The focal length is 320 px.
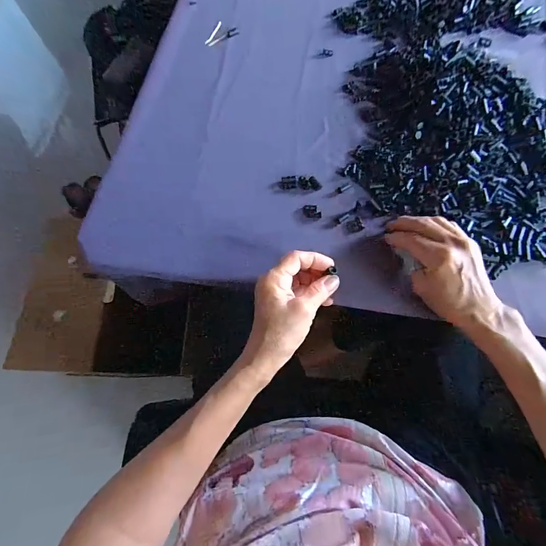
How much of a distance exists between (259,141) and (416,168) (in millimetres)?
209

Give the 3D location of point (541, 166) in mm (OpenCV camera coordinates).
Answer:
(330, -131, 397)

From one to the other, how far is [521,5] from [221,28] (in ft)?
1.575

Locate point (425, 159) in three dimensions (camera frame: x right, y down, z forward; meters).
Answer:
(0.187, -0.139, 0.396)

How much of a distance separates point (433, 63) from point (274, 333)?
419 millimetres

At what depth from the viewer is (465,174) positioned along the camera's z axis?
0.387 metres

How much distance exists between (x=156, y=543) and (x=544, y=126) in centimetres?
62.6

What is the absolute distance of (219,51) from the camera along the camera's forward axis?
1.682 ft

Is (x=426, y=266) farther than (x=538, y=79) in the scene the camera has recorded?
No

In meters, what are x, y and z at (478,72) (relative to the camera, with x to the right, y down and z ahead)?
(0.270, -0.263, 0.424)

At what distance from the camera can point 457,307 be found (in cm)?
30.5

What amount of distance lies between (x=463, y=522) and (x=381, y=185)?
376mm

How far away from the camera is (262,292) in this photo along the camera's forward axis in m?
0.297

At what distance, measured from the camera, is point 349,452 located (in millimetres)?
328

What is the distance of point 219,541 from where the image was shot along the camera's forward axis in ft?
0.900

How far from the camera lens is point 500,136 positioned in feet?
1.335

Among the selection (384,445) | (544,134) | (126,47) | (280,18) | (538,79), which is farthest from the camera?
(126,47)

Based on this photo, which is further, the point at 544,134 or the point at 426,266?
the point at 544,134

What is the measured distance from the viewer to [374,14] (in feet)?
1.685

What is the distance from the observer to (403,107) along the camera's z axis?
43.1cm

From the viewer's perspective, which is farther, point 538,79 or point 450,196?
point 538,79

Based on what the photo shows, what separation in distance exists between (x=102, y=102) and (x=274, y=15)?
0.413m

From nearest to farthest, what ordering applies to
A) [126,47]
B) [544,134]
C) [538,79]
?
[544,134], [538,79], [126,47]
